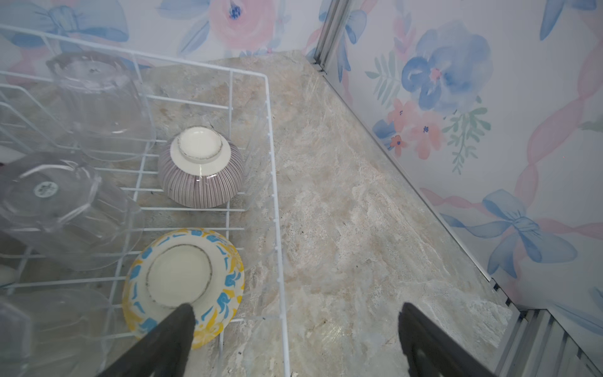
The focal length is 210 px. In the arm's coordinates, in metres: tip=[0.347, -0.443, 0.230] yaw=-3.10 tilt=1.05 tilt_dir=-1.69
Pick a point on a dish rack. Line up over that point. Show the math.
Dish rack: pixel (246, 342)
Going straight down, the gripper lands at: (250, 328)
Error right in the image ≈ -0.004 m
Error up in the image ≈ -0.013 m
Image right, in the arm's axes = (cos(yaw), sin(yaw)) = (cos(-3.10), sin(-3.10)) = (-0.999, -0.042)
Image up, in the arm's axes = (-sin(yaw), cos(yaw)) = (0.042, -0.999)
Move = error right · image right + error up · image up = -0.004 · (-0.999, -0.042) + (-0.013) · (0.042, -0.999) = (0.003, 0.013) m
Goal = tip + move = (0.347, -0.443) + (0.003, 0.013) = (0.350, -0.430) m
Length of the move = √(0.003² + 0.013²) = 0.013 m
Lined up before moving (within 0.02 m)? 0.013 < 0.02, so yes
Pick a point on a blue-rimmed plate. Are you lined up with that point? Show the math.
Blue-rimmed plate: pixel (189, 267)
Going straight down, the gripper lands at: (250, 328)
Error right in the image ≈ -0.070 m
Error up in the image ≈ 0.044 m
Image right, in the arm's axes = (cos(yaw), sin(yaw)) = (cos(-3.10), sin(-3.10)) = (-0.999, -0.042)
Image up, in the arm's axes = (-sin(yaw), cos(yaw)) = (0.042, -0.999)
Move = error right · image right + error up · image up = -0.070 · (-0.999, -0.042) + 0.044 · (0.042, -0.999) = (0.072, -0.041) m
Goal = tip + move = (0.347, -0.443) + (0.072, -0.041) = (0.419, -0.484) m
Length of the move = √(0.072² + (-0.041)²) = 0.083 m
Lined up (within 0.02 m)? 0.083 ≥ 0.02, so no
